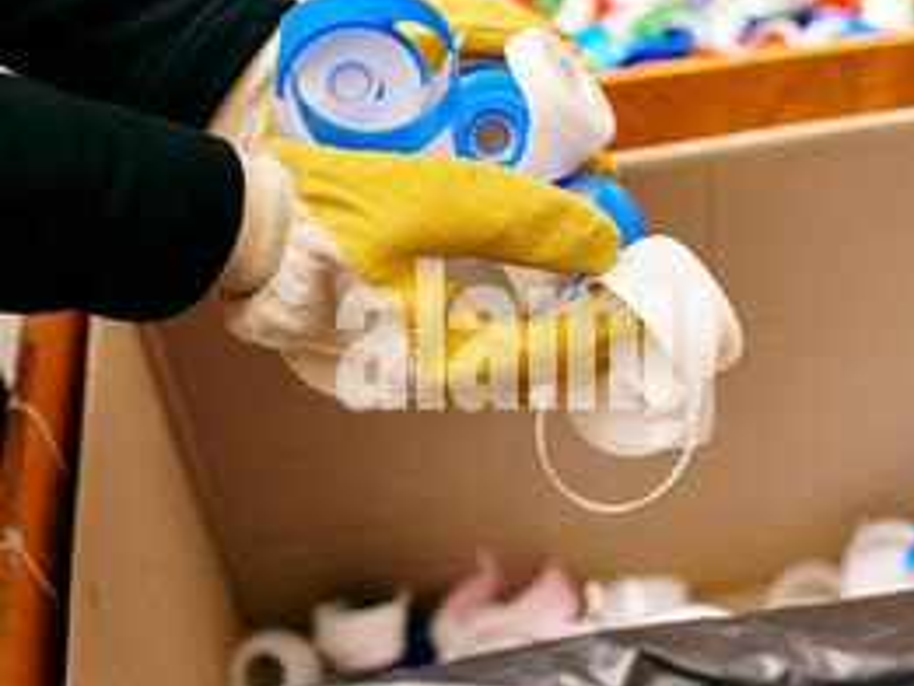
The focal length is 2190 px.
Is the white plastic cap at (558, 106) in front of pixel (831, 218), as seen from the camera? Yes
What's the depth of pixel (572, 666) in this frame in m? 0.719 meters
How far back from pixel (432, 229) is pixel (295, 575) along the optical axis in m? 0.405 meters
